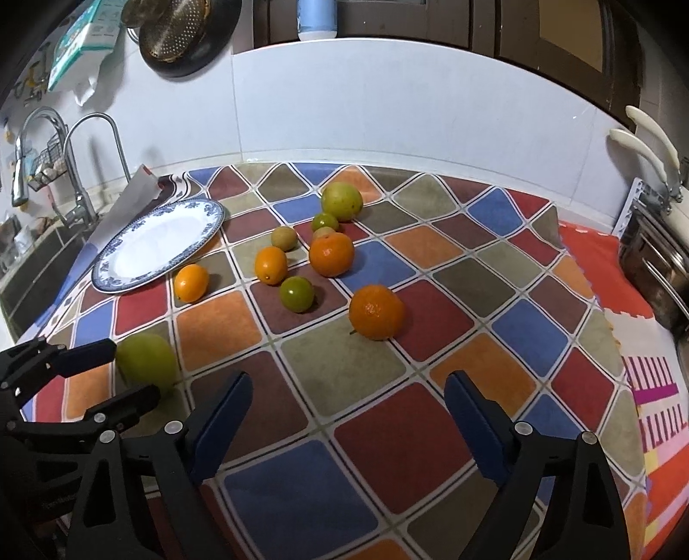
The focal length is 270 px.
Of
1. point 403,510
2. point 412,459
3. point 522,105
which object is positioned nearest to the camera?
point 403,510

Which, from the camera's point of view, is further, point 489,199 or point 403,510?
point 489,199

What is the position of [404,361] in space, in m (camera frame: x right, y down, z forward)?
(0.040, 0.047, 0.184)

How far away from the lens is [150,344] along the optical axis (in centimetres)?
14.1

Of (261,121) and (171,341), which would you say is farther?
(261,121)

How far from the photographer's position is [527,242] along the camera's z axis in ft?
0.995

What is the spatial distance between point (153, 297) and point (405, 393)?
10.11 inches

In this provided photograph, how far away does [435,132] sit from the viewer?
0.321m

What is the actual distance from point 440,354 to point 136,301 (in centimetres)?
30.2

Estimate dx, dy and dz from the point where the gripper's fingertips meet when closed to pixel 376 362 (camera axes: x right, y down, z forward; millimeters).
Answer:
(19, 10, 54)

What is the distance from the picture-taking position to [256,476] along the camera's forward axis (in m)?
0.124

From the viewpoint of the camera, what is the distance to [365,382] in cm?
17.3

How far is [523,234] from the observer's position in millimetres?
317

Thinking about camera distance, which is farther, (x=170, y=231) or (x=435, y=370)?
(x=170, y=231)

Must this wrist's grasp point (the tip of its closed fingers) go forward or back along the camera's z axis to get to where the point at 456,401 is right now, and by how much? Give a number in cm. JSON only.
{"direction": "back", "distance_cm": 3.8}

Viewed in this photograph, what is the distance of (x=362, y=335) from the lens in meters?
0.200

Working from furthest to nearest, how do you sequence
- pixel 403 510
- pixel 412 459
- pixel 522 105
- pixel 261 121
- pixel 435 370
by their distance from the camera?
pixel 261 121, pixel 522 105, pixel 435 370, pixel 412 459, pixel 403 510

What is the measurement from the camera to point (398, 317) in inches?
7.13

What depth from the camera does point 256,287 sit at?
236 millimetres

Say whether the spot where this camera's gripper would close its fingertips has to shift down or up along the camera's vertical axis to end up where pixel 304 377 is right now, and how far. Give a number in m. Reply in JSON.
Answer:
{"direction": "down", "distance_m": 0.019}

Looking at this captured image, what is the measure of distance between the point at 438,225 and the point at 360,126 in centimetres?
18.9

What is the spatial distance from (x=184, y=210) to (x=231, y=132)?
0.158 meters

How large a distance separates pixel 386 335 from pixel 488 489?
0.129 meters

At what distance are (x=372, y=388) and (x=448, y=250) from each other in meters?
0.185

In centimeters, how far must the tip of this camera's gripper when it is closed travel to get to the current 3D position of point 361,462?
6.1

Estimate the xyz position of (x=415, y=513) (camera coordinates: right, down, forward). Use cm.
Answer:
(3.8, 12.2, 10.9)

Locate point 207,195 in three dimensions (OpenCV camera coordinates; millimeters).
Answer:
(-252, -181, 404)
